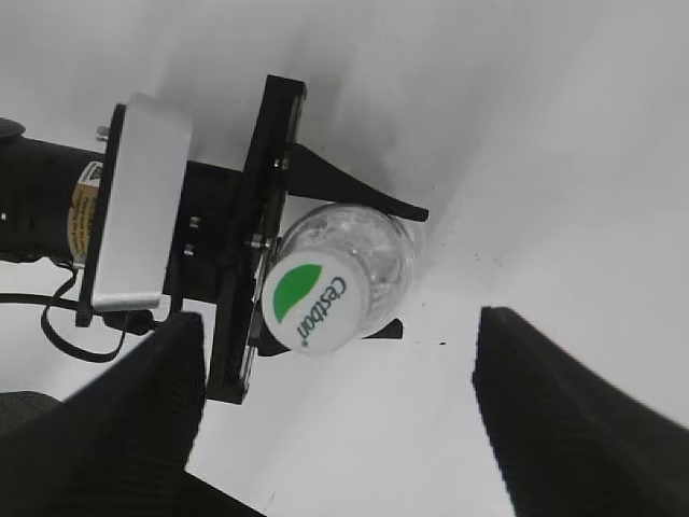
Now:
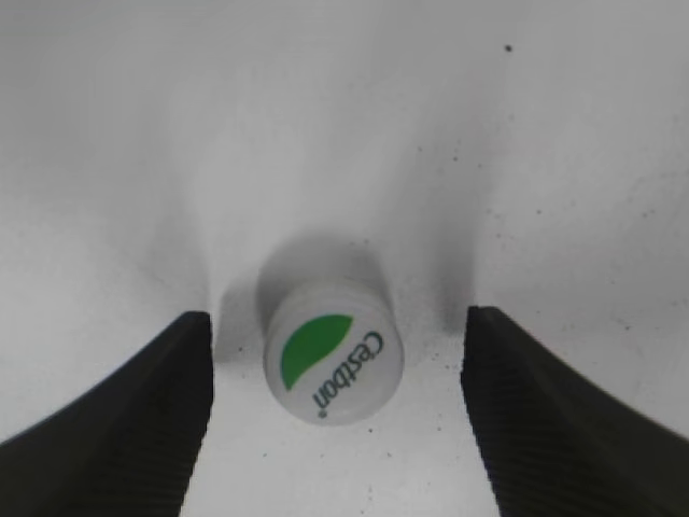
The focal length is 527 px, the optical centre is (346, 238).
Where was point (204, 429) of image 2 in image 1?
on the gripper
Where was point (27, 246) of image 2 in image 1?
[575, 297]
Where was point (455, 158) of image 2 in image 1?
out of view
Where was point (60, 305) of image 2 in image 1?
[581, 321]
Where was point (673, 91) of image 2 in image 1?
out of view
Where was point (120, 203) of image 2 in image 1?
[615, 285]
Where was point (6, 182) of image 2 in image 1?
[574, 274]
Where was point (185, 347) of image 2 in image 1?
on the gripper
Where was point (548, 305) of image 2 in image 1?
out of view
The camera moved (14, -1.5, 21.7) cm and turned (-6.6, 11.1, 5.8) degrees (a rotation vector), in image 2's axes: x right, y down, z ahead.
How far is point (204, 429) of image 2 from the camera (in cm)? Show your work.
Match in image 1: it moves with the camera, so can't triangulate
Depth by eye ~ 11.3 cm
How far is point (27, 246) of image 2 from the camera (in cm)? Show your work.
Match in image 1: (575, 297)
Lens distortion: small
Without the rotation = (575, 297) rotated by (6.6, -11.1, -5.8) degrees = (463, 217)
Shift in x = 463 - 27 = 436 px
Pixels from centre = 463 - 346 = 117 px
Depth = (focal length * move right - pixels from centre * move ahead) / shift = (527 * 14 - 117 * 21.7) / 436 = (7378 - 2538.9) / 436 = 4839.1 / 436 = 11.1 cm
